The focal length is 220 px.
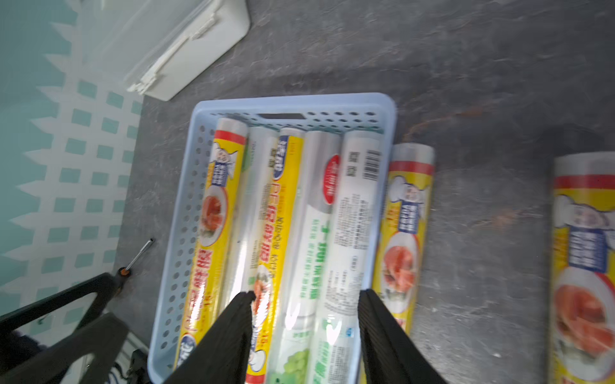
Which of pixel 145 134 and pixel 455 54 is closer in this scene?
pixel 455 54

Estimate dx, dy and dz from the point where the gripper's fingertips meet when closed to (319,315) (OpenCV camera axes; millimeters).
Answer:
(17, 75, 130)

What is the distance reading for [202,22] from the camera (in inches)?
12.97

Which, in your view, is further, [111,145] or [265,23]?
[111,145]

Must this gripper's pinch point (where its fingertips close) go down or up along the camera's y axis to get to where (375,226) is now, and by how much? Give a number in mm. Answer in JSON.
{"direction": "up", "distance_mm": 20}

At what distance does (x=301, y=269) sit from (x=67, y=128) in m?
0.579

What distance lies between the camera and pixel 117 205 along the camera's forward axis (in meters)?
0.547

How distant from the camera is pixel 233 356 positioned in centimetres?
6.8

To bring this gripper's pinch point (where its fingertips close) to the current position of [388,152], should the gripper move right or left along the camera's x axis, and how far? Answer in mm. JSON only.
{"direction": "right", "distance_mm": 68}

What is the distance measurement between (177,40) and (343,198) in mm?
358

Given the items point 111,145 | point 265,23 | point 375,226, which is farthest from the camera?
point 111,145

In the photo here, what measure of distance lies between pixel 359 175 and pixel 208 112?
21.5cm

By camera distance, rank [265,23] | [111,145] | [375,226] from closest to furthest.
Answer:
[375,226], [265,23], [111,145]

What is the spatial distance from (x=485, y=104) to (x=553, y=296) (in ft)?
0.535

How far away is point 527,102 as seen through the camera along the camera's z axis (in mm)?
199

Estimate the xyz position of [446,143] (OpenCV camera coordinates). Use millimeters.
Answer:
(150, -42, 224)

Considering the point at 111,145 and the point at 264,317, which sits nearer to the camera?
the point at 264,317

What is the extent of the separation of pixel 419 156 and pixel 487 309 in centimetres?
14.4

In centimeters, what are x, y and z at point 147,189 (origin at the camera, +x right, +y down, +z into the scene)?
(-34.8, 0.7, 48.2)

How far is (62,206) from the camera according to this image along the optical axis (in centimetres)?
46.3

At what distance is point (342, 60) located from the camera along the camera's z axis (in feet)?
0.947

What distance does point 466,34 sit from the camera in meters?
0.226

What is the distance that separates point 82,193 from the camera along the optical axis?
0.487 meters

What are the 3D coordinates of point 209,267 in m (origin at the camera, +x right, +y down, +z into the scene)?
(-0.112, 0.090, 0.257)

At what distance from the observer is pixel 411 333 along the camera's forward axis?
0.222 meters

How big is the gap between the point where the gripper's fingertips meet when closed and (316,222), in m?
0.140

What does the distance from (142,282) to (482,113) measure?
623 mm
